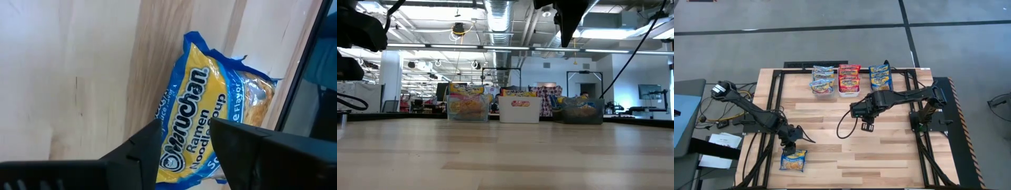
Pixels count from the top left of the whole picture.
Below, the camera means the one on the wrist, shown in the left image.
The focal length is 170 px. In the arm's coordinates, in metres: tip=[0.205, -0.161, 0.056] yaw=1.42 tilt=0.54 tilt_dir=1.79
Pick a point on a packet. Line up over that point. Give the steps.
Packet: pixel (197, 112)
Going straight down, the gripper lands at: (161, 114)
Gap right in the picture ≈ 0.024 m
Gap up in the picture ≈ 0.003 m
Picture right, in the arm's axes = (cos(yaw), sin(yaw)) = (cos(1.42), sin(1.42)) = (0.150, 0.989)
Picture up, in the arm's axes = (-sin(yaw), cos(yaw)) = (-0.989, 0.150)
Move = gap right · picture right + gap up · picture up = 0.024 · (0.150, 0.989) + 0.003 · (-0.989, 0.150) = (0.001, 0.024) m
New position = tip + move = (0.205, -0.161) + (0.001, 0.024) = (0.206, -0.137) m
Length of the move = √(0.001² + 0.024²) = 0.024 m
Already lined up (within 0.02 m)? 0.024 ≥ 0.02, so no
